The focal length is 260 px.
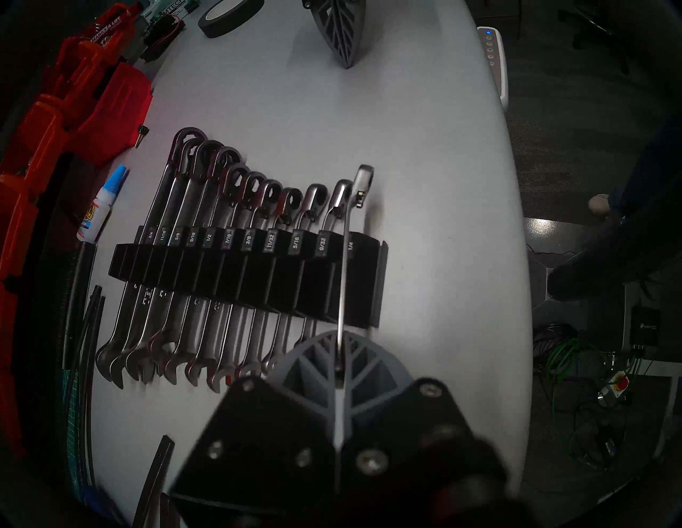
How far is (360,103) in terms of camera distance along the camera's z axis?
20.9cm

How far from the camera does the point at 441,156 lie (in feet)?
0.577

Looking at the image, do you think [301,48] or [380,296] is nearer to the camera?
[380,296]

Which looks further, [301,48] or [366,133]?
[301,48]

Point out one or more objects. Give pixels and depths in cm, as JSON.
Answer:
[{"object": "long thick wrench", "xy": [161, 207], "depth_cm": 22.1}, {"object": "case", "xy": [259, 281], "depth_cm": 16.0}]

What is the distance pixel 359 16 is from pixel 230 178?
7.04 inches

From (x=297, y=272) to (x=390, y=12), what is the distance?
0.303 meters

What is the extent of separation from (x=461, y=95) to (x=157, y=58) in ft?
1.825

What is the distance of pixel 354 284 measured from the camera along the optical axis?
5.88 inches

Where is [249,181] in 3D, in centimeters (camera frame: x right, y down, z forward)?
(-7.0, -6.5, 19.5)

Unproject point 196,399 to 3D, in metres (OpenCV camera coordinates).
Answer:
(-0.110, 0.103, 0.183)

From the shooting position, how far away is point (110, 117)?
0.876ft

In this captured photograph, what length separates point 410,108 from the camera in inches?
7.62

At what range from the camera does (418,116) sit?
0.189 m

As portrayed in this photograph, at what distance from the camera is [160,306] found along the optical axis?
19.7cm

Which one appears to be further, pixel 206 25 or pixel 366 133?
pixel 206 25

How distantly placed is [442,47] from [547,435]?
1.136 meters

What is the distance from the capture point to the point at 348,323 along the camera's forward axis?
0.474ft
